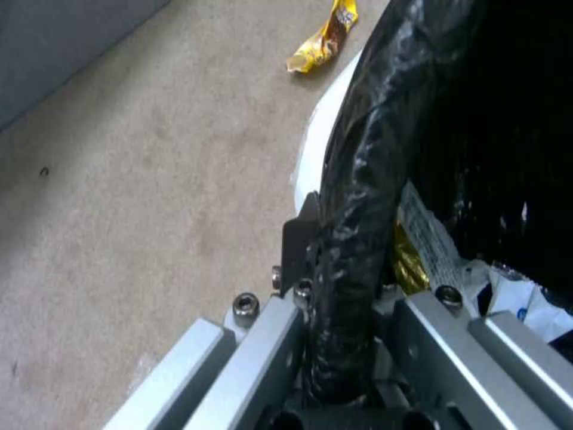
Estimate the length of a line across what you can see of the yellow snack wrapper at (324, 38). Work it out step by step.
Real size ≈ 5.2 cm
Edges: (317, 32), (338, 49)
Size in pixels = sqrt((338 - 317)^2 + (49 - 32)^2) = 27 px
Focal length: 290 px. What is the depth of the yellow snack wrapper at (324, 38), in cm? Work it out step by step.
Depth = focal length * real size / size in pixels = 290 * 5.2 / 27 = 55.9 cm
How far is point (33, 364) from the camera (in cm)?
42.9
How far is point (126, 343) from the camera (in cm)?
42.7
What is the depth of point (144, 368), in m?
0.411
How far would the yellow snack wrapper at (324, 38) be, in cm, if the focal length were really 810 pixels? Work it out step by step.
Depth = focal length * real size / size in pixels = 810 * 5.2 / 27 = 156.0 cm
